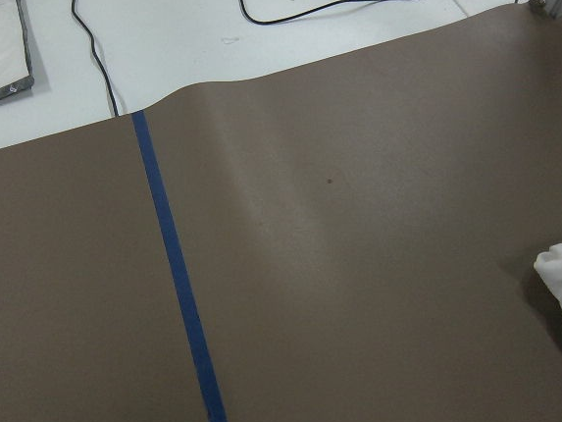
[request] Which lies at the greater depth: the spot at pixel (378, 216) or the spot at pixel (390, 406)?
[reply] The spot at pixel (378, 216)
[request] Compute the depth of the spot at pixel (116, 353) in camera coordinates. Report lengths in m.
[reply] 0.275 meters
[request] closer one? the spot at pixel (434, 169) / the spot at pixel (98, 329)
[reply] The spot at pixel (98, 329)
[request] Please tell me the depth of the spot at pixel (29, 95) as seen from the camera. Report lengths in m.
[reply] 0.520 meters
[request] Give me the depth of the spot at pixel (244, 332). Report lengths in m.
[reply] 0.280 meters
